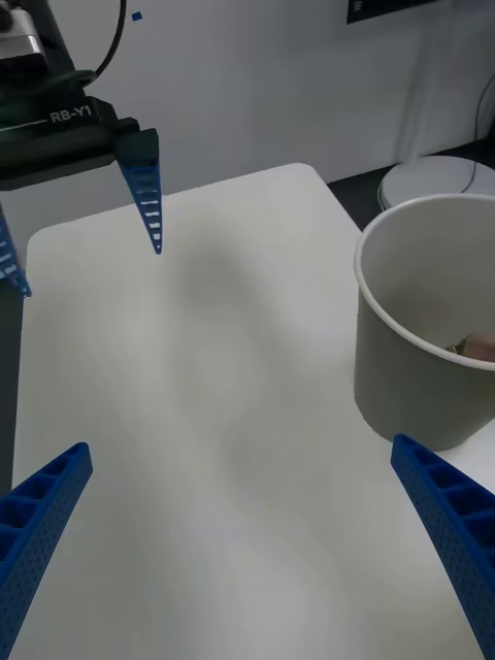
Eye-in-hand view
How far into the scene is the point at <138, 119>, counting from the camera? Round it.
~1.55 metres.

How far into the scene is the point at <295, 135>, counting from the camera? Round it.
~1.82 metres.

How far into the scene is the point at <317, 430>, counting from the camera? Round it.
~0.51 metres.

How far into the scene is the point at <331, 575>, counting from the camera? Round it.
~0.42 metres.

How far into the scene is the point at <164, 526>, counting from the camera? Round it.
~0.46 metres.

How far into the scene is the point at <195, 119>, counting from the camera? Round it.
~1.62 metres.

